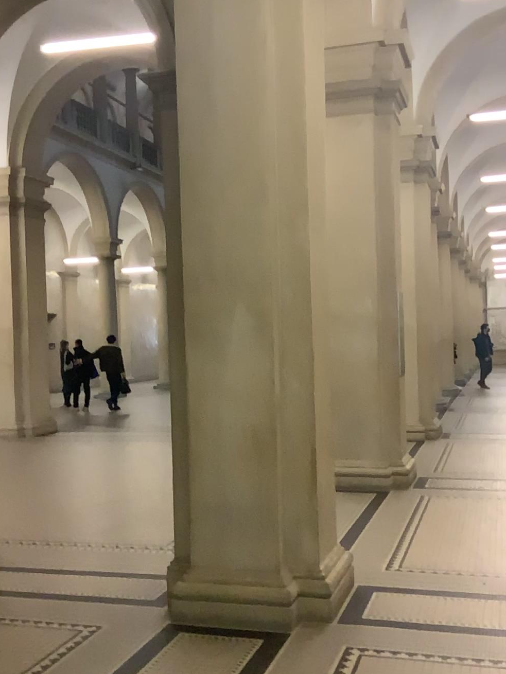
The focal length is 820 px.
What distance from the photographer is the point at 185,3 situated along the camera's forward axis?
474cm

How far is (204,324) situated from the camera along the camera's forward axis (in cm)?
469

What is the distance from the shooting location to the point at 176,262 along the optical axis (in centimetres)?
480

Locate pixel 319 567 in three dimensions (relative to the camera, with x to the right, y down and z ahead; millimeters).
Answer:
(391, 1347, 4770)

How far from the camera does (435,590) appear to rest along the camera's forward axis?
4801 mm

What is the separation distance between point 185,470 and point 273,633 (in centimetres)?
101

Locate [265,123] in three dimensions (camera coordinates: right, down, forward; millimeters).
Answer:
(74, -1221, 4677)

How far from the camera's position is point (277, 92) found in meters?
4.72

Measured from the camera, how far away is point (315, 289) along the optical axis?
486 centimetres

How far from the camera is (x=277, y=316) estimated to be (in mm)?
4555

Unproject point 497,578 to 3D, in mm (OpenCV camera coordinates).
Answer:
(1468, 1453, 4894)

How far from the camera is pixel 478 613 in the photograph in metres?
4.49

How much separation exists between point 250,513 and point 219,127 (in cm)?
219

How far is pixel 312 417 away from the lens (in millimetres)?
4759
